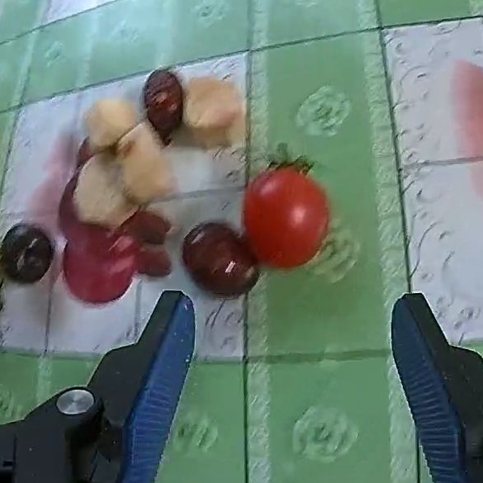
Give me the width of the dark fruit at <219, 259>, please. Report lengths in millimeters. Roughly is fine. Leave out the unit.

22

